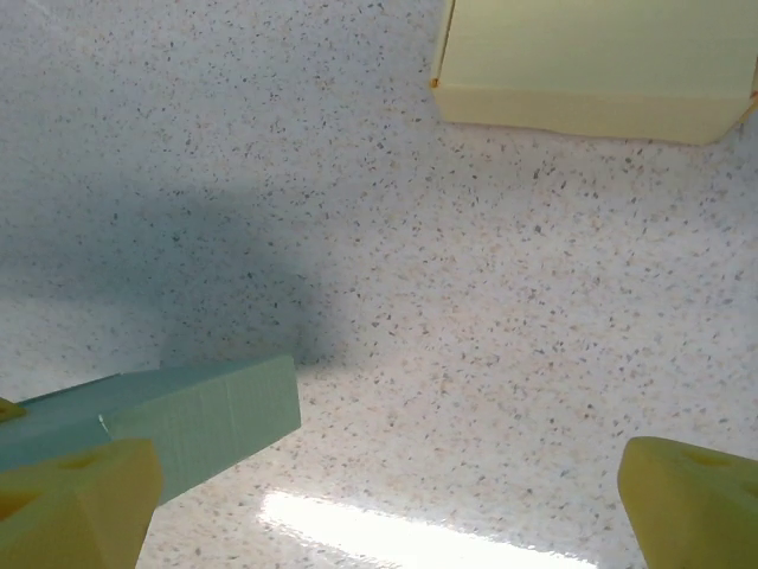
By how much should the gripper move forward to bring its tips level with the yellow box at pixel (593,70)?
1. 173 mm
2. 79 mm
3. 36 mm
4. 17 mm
1

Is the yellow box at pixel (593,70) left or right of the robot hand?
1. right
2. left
1

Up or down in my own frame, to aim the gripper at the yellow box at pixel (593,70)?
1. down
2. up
2

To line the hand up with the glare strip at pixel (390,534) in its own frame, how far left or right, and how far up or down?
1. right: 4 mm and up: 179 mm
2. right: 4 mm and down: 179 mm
2

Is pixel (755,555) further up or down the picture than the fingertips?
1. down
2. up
1

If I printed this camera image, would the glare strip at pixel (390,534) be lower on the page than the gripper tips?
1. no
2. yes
2

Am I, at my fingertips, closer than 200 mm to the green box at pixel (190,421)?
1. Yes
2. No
1

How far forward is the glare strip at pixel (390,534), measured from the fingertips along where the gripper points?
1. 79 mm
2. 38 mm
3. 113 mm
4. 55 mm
3

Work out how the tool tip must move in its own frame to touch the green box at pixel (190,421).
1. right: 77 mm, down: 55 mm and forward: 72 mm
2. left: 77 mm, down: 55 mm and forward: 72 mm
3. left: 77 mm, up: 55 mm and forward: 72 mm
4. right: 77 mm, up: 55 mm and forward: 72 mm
2

